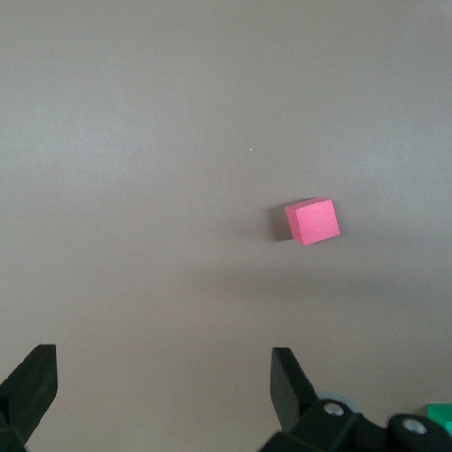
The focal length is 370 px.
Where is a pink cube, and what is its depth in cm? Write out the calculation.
Pixel: (313, 220)
Edges: (291, 226), (335, 214)
Span in the image = sqrt((335 - 291)**2 + (226 - 214)**2) = 46 px
Physical span ~ 7.0 cm
Depth = focal length * physical span / span in the image = 370 * 7.0 / 46 = 56.3 cm
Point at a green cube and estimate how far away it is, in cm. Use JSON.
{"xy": [446, 414], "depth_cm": 64.8}
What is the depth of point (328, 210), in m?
0.567
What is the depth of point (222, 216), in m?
0.629
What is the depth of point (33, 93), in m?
0.602
